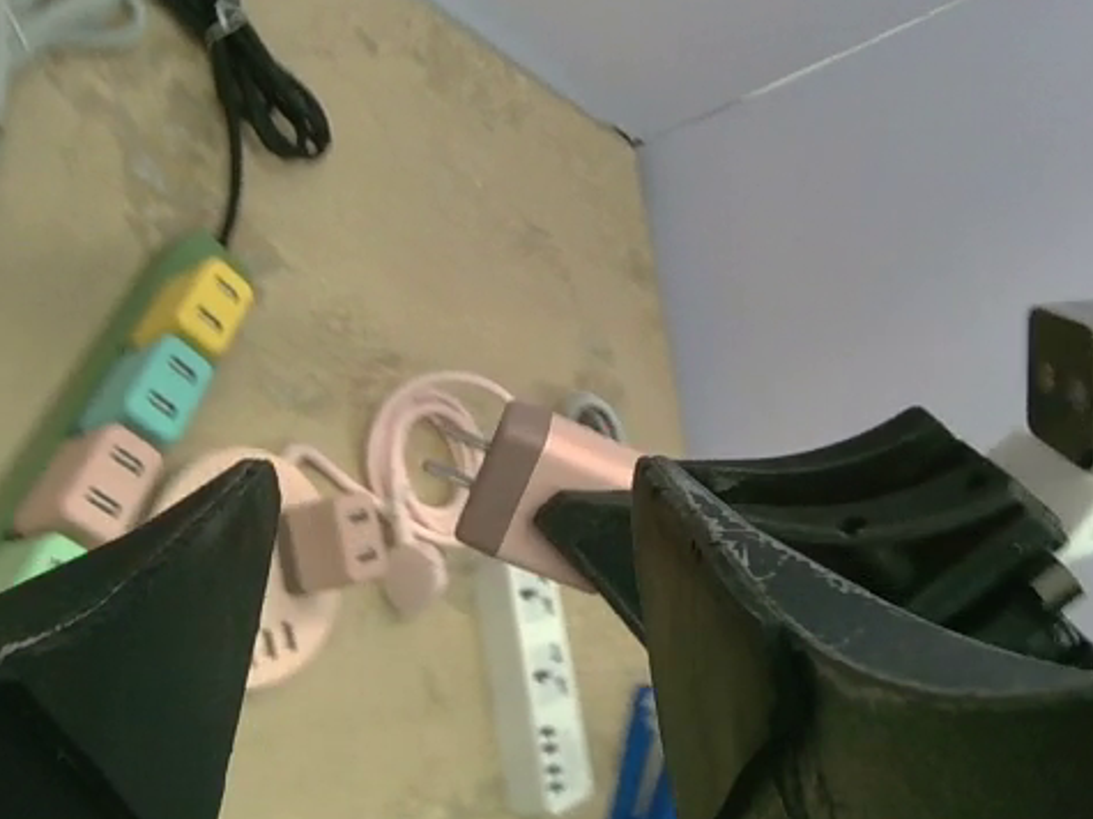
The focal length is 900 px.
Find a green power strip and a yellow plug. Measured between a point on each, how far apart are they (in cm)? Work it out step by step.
Green power strip: at (90, 360), depth: about 39.9 cm
Yellow plug: at (203, 307), depth: about 37.1 cm
Gap across the image: about 6.5 cm
Depth gap = 39.9 - 37.1 = 2.8 cm
Straight-line distance = sqrt(gap across the image^2 + depth gap^2) = sqrt(6.5^2 + 2.8^2) = 7.1 cm
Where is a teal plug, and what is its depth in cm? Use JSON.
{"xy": [153, 389], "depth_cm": 34.0}
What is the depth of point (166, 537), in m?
0.11
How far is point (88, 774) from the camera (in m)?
0.08
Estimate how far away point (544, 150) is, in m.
0.81
